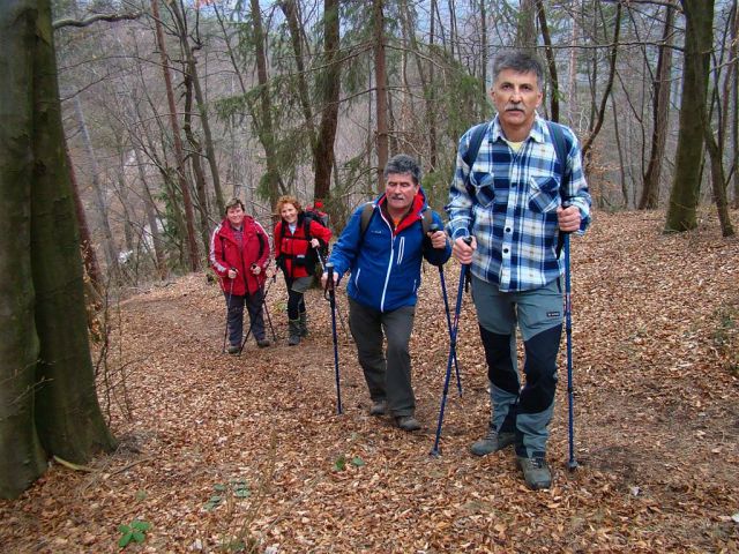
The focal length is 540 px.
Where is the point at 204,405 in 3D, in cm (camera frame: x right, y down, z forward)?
(-163, 127, 538)

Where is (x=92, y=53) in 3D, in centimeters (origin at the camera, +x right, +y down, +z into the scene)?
(-929, -750, 1827)

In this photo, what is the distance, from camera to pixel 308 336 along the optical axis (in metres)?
7.78

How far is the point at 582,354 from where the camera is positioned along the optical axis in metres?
5.59

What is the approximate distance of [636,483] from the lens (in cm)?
336

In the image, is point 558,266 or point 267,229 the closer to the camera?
point 558,266

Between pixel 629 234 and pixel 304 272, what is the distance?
6.25 metres

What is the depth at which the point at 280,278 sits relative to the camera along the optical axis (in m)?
12.6

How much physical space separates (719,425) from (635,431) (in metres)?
0.58

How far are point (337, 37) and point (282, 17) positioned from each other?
1275 mm

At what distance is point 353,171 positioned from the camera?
8.62m

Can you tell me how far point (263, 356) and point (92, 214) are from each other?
2957 cm

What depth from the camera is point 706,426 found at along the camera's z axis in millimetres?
4012

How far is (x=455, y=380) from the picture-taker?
5.65 m

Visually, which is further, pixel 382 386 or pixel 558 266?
pixel 382 386

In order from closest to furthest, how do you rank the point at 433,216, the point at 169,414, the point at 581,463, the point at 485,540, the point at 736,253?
1. the point at 485,540
2. the point at 581,463
3. the point at 433,216
4. the point at 169,414
5. the point at 736,253

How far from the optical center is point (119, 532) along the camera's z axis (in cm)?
317

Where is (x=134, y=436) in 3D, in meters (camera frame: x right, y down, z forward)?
(-1.85, 1.26, 4.29)

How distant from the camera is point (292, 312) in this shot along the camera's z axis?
296 inches

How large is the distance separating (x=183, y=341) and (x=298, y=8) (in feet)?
18.4

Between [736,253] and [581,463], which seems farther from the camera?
[736,253]

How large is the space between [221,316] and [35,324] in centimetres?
692

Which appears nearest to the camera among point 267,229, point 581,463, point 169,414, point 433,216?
point 581,463
